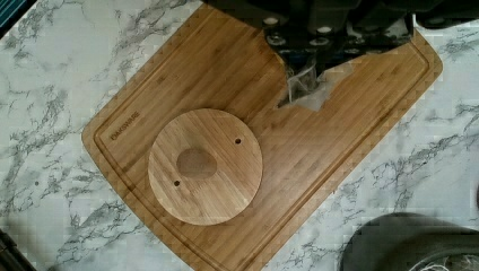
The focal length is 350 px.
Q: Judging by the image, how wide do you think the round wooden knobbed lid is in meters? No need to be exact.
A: 0.14 m.
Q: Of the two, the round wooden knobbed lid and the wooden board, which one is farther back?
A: The wooden board.
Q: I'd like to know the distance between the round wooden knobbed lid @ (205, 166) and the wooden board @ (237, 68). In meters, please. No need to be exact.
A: 0.15 m.
